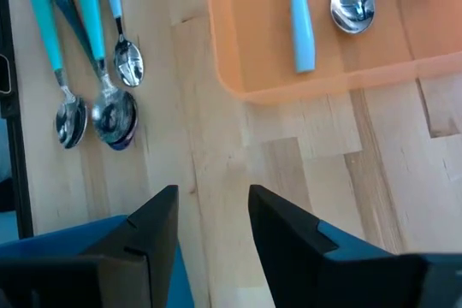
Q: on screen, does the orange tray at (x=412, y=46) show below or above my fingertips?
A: In the picture, the orange tray at (x=412, y=46) is above the fingertips.
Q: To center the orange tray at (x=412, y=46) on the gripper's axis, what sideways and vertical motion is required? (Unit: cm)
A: You'd move 14.9 cm to the right and 5.7 cm up.
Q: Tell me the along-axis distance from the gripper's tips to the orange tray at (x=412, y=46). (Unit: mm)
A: I'd say 120 mm.
